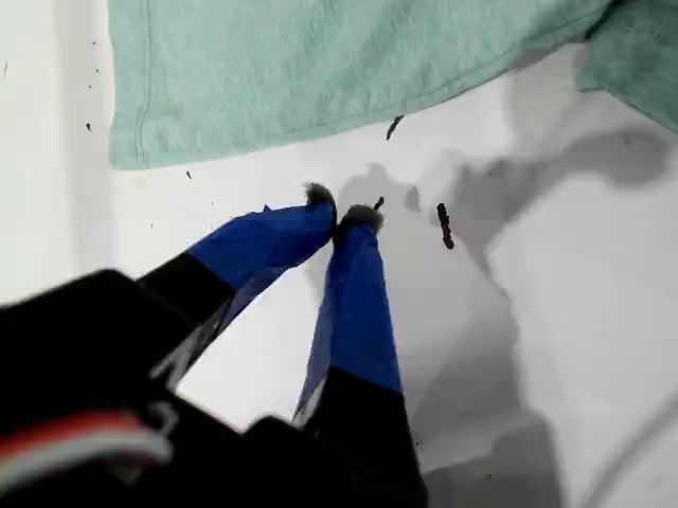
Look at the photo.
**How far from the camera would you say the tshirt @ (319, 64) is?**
Depth: 19.1 cm.

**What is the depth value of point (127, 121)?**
Estimated at 24.2 cm.

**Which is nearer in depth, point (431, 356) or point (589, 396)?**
Point (589, 396).

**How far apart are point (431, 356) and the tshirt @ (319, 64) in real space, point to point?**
They're about 11.6 cm apart.

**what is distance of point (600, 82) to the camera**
I'd estimate 14.8 cm.

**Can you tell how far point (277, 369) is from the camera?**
I'd estimate 22.7 cm.

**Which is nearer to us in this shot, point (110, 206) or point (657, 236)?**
That would be point (657, 236).

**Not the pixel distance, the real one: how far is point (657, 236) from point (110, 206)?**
Looks like 23.1 cm.

